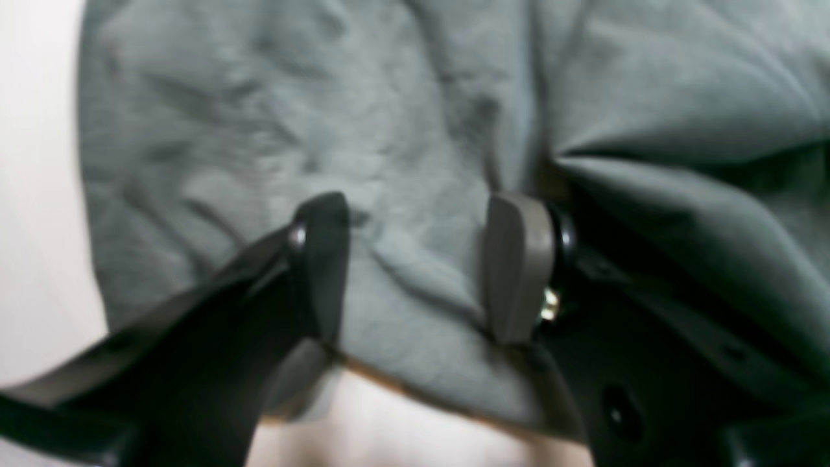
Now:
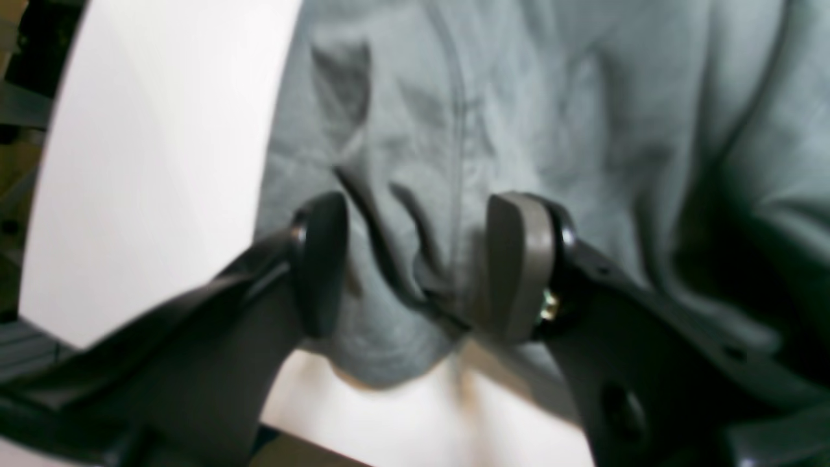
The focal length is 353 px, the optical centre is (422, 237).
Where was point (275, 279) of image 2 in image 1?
on the gripper
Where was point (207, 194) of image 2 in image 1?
[55, 236]
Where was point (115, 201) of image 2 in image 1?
out of view
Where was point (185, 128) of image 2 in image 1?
[18, 168]
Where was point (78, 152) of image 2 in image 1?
out of view
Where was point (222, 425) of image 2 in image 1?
on the gripper
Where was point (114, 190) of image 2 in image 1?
out of view
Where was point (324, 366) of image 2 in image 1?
hidden
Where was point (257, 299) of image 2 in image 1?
on the gripper
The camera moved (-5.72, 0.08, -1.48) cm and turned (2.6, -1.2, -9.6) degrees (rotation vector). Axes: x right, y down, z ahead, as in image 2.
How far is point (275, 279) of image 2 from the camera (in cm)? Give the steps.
In image 1: it moves with the camera, so can't triangulate
Estimated depth ~ 8.0 cm
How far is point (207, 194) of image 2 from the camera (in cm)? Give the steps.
In image 1: (55, 236)
Lens distortion: small
Without the rotation = (55, 236) rotated by (-2.6, 1.2, 9.6) degrees = (75, 193)
Parallax in x = 75 - 207 = -132 px
Pixels from centre = 75 - 422 = -347 px
Depth = (focal length * move right - pixels from centre * move ahead) / parallax = (353 * (-5.72) - (-347) * (-1.48)) / (-132) = (-2019.16 - 513.56) / (-132) = -2532.72 / (-132) = 19.2 cm
